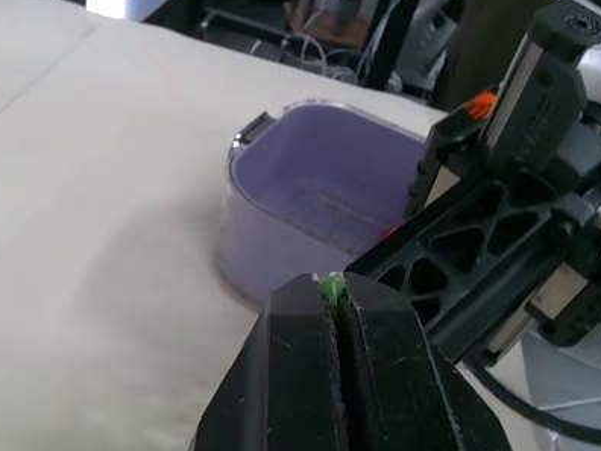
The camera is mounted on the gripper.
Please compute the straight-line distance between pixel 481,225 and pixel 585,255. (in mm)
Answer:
Estimated: 26 millimeters.
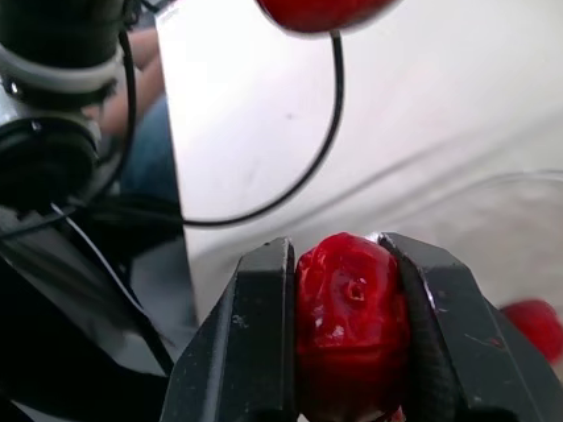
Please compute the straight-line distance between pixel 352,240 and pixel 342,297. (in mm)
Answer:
Estimated: 11 millimeters.
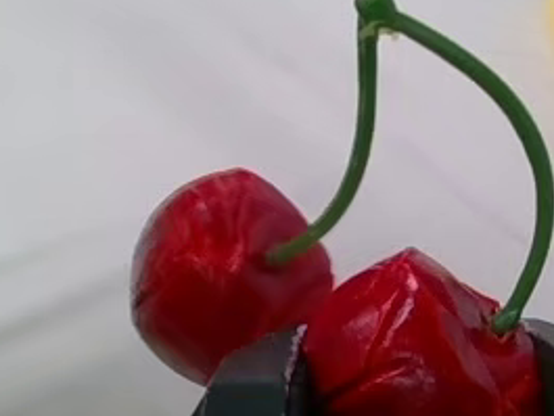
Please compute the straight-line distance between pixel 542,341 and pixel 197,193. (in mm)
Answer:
Estimated: 48 millimeters.
